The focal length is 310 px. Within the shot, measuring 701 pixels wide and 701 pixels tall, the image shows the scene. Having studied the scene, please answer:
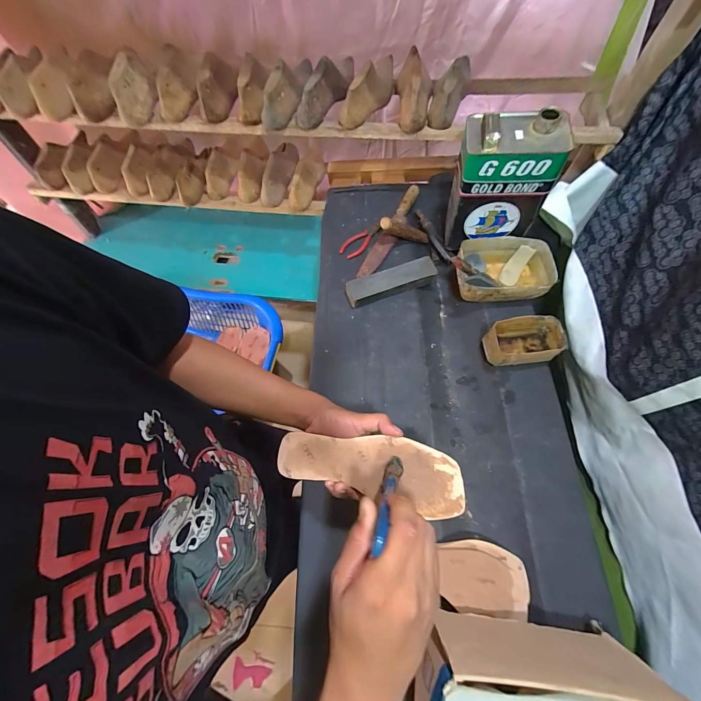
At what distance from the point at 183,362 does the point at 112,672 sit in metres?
0.293

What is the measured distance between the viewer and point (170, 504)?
239 millimetres

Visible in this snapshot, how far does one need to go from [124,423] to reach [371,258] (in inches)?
23.75

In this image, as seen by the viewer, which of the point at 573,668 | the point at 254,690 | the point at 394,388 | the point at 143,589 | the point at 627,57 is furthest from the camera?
the point at 254,690

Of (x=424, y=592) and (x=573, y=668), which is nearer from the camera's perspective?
(x=424, y=592)

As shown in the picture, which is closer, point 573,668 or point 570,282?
point 573,668

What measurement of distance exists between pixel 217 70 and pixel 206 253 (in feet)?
1.845

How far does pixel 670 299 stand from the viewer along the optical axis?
1.746 ft

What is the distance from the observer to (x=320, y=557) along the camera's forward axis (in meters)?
0.499

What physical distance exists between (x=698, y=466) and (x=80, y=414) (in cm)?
83.0

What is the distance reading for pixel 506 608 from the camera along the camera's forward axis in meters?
0.438

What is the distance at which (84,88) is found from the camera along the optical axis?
0.622 m

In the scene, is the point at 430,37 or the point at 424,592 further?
the point at 430,37

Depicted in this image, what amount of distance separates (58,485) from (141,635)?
11.5 centimetres

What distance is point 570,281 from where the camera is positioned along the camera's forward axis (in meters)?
0.751

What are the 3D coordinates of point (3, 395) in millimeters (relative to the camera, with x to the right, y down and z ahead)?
(-173, 22, 157)

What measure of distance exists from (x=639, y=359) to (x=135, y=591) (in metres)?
0.772

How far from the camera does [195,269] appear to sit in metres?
1.059

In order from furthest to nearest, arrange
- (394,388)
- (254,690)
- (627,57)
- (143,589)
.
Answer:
(254,690), (627,57), (394,388), (143,589)

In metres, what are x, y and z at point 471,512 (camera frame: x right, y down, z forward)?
(0.208, 0.278, 0.541)

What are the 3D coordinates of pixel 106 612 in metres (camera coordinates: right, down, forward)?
(-0.143, 0.154, 0.184)

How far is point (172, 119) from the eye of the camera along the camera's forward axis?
2.151ft

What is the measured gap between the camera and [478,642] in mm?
351
